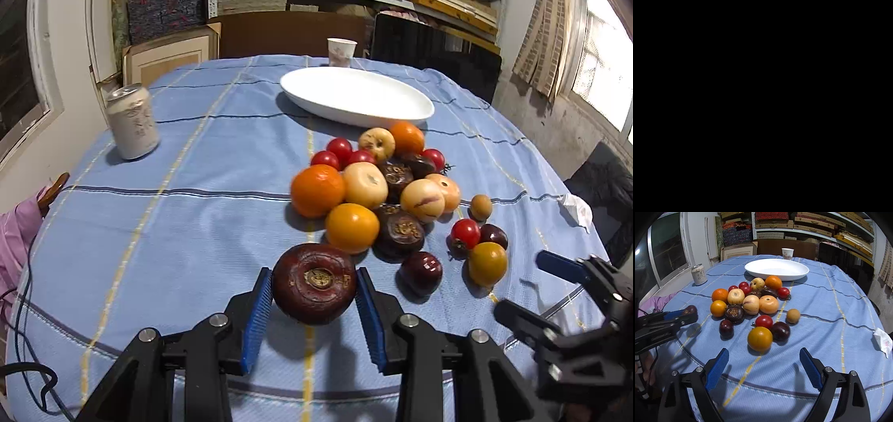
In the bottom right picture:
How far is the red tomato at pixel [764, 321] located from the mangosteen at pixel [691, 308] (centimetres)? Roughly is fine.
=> 14cm
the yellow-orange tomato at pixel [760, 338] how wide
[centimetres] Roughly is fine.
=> 4cm
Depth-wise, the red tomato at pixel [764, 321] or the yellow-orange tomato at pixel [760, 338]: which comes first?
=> The yellow-orange tomato
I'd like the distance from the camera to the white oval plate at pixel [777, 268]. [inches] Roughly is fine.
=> 16in
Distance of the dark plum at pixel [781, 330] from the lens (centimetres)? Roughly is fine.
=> 15cm
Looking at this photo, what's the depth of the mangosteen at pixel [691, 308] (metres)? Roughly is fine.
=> 0.15m
